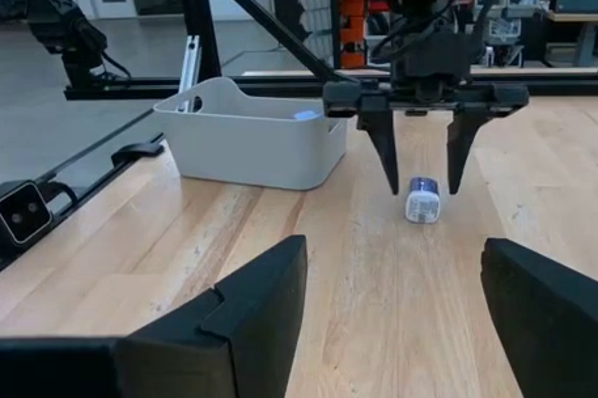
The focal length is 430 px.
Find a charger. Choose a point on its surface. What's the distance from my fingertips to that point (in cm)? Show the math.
Where the fingertips would meet: pixel (392, 252), depth ≈ 10.9 cm
Charger: pixel (422, 200), depth ≈ 38.7 cm
Ahead = object depth - fingertip depth = 38.7 - 10.9 = 27.8 cm
Right of the fingertips ≈ 5.4 cm
Down from the fingertips ≈ 0.0 cm
Total distance = sqrt(ahead^2 + right^2 + down^2) = sqrt(27.8^2 + 5.4^2 + 0.0^2) = 28.3 cm
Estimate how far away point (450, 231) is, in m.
0.383
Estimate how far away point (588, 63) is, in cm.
266.9
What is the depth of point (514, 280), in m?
0.086
